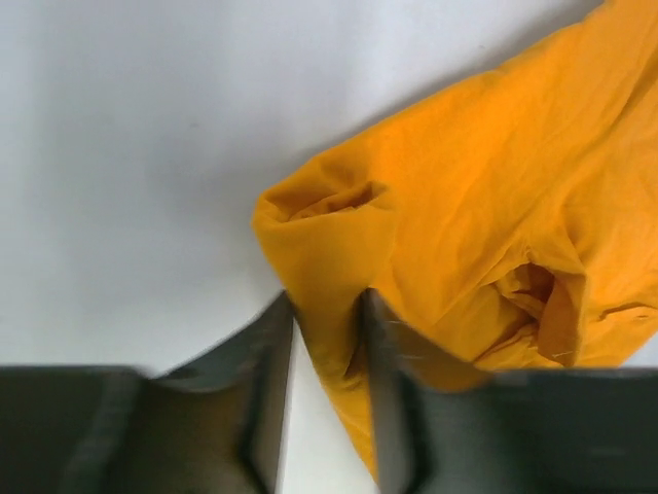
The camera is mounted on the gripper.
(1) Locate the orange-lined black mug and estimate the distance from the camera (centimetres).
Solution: not in view
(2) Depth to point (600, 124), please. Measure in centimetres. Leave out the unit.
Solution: 20.8
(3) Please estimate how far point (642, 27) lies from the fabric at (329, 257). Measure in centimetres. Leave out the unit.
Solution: 20.4
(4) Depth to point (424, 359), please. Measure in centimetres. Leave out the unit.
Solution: 8.4
